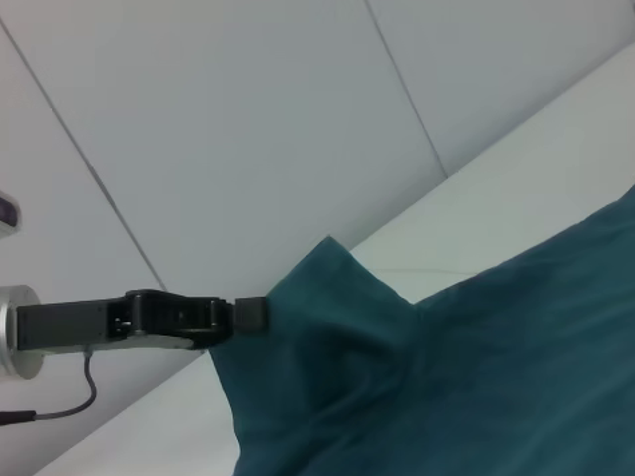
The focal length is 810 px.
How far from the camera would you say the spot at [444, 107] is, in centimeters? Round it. Around 103 cm.
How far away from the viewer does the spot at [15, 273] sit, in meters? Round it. Around 0.83 m.
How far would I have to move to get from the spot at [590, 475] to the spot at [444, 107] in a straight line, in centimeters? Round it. Around 70 cm.
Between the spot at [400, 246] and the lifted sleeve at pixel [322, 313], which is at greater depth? The spot at [400, 246].
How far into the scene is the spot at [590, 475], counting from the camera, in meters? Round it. Around 0.39 m.
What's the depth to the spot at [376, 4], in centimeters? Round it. Around 98 cm.
